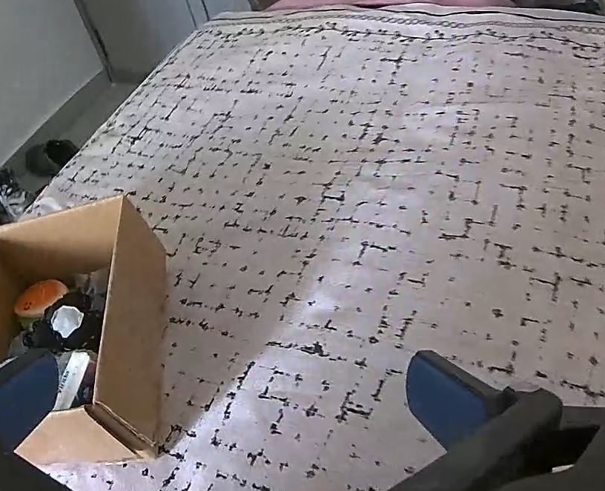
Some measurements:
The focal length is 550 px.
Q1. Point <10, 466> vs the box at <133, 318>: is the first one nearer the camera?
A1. yes

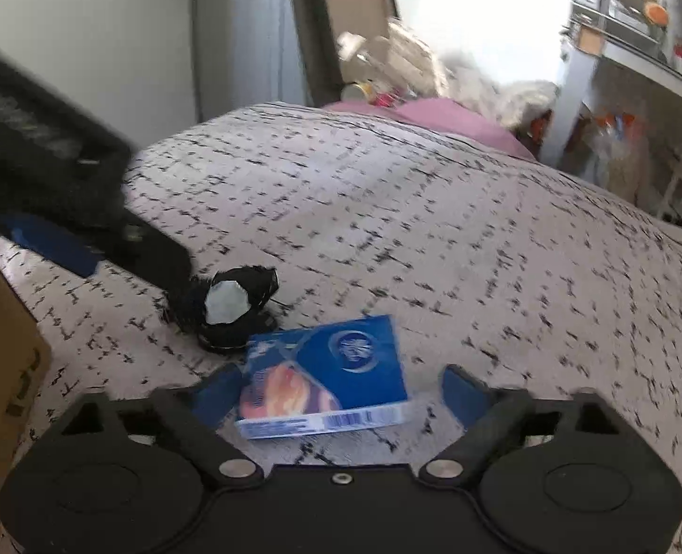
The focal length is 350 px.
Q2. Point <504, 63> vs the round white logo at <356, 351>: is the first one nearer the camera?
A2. no

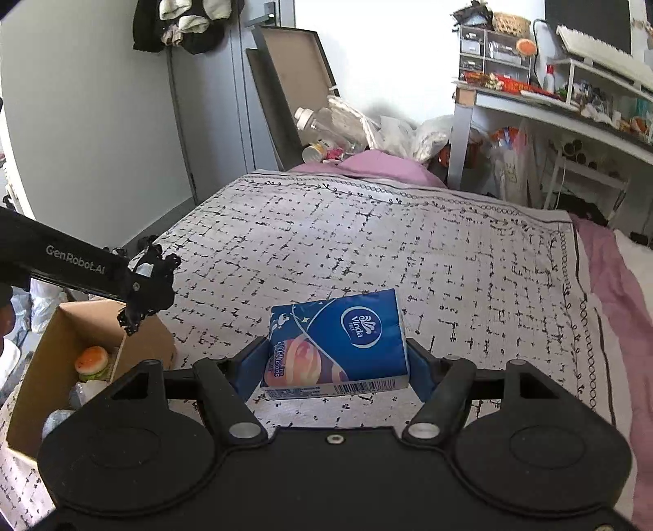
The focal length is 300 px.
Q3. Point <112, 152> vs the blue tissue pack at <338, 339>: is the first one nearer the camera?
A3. no

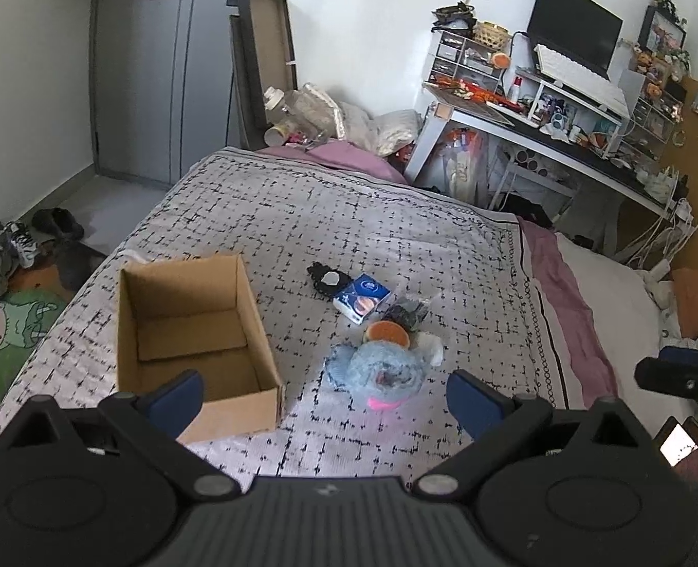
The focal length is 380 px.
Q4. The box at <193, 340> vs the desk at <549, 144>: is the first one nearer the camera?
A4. yes

